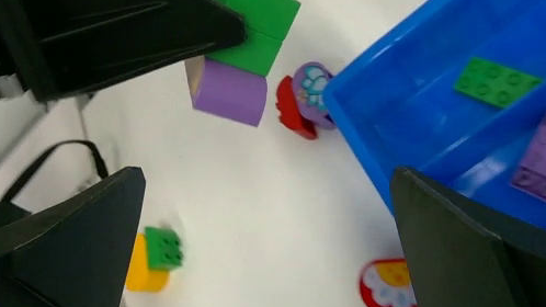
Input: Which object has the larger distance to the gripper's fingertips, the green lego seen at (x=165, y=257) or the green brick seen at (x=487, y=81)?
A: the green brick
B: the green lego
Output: B
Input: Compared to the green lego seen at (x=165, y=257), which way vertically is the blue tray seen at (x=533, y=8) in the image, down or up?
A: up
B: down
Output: A
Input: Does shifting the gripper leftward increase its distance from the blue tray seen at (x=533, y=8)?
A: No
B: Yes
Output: B
